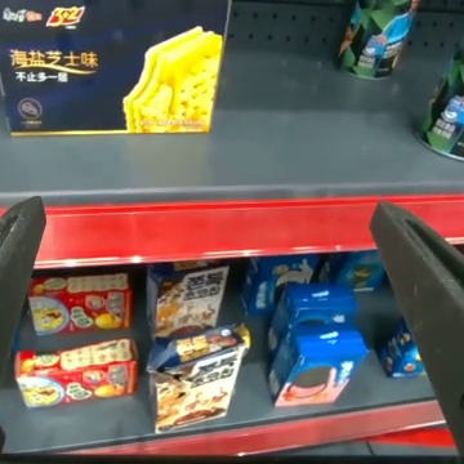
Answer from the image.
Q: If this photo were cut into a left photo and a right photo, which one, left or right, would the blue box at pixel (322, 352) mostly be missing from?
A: Left
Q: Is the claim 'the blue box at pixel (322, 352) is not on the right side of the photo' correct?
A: No
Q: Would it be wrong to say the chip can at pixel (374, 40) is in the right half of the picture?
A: No
